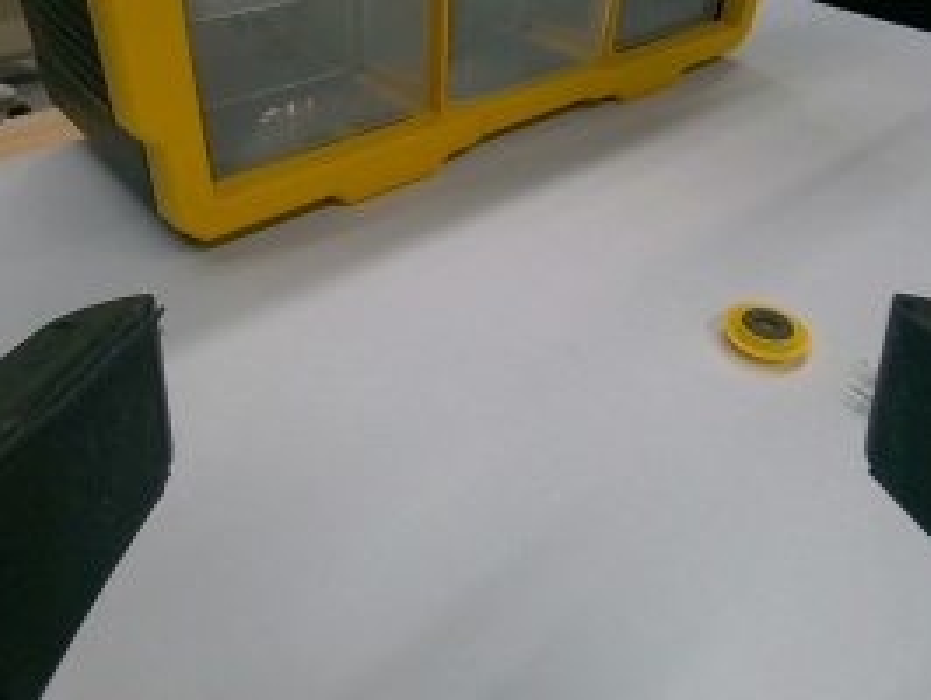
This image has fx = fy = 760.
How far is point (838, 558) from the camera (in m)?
0.20
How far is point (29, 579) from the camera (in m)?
0.06
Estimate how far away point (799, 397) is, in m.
0.25
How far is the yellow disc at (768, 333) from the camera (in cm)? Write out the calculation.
Physical size ≈ 2.6 cm
Edges: (727, 323), (805, 343)
Size in pixels = √((805 - 727)² + (343 - 323)²) = 81 px
Distance from the camera = focal length × physical size / size in pixels = 760 × 2.6 / 81 = 24.4 cm
